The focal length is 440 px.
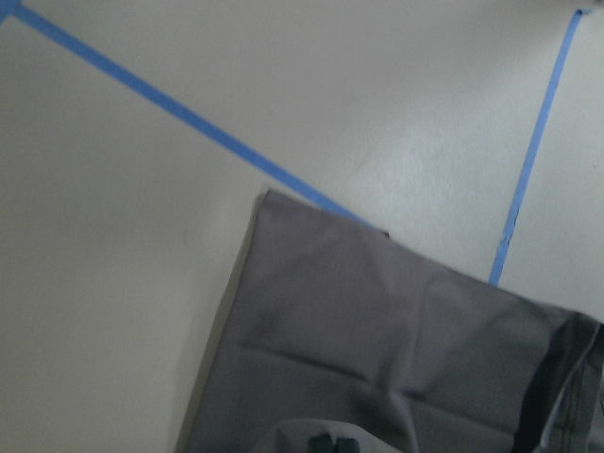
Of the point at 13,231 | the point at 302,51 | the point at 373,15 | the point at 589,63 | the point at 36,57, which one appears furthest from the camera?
the point at 589,63

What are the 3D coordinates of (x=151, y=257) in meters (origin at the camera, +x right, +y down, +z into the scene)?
(-0.096, 0.018, 0.279)

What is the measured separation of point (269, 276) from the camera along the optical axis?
30.0 cm

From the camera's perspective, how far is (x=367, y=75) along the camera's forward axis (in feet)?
1.19

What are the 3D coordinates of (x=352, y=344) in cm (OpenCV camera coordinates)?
(3.5, 8.1, 30.8)

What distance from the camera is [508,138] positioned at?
1.326 feet

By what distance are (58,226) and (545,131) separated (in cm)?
42.3

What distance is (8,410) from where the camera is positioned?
0.24m

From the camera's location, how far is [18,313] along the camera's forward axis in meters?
0.25

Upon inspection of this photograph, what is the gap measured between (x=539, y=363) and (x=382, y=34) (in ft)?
1.00

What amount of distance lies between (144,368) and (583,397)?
0.34 m

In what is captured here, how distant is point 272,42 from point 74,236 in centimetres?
20.1

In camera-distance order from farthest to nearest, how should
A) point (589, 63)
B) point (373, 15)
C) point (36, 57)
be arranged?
point (589, 63) → point (373, 15) → point (36, 57)

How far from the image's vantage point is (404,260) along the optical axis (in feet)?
1.12

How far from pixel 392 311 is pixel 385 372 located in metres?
0.04

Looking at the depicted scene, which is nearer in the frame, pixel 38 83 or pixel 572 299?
pixel 38 83

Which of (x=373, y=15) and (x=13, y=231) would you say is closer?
(x=13, y=231)

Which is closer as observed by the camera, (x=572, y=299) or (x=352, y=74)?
(x=352, y=74)

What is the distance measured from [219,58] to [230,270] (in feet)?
0.51

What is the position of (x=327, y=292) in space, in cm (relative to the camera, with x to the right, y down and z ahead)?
(1.7, 4.5, 31.1)

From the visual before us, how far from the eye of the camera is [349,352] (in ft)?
1.00

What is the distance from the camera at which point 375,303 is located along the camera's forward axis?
321 mm

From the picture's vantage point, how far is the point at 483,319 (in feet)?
1.16
